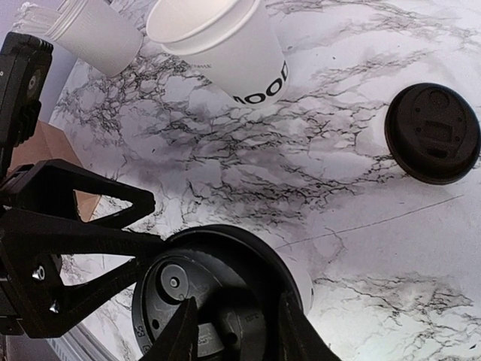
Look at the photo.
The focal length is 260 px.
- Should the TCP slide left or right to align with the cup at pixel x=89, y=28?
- left
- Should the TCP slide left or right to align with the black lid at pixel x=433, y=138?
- right
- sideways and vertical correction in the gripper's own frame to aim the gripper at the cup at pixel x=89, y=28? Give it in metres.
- left by 0.224 m, up by 0.160 m
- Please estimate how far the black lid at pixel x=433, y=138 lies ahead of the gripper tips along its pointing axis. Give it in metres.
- ~0.090 m
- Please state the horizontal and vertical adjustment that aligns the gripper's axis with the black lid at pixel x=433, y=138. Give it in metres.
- right by 0.150 m, up by 0.047 m
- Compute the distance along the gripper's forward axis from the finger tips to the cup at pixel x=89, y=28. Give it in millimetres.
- ~321 mm
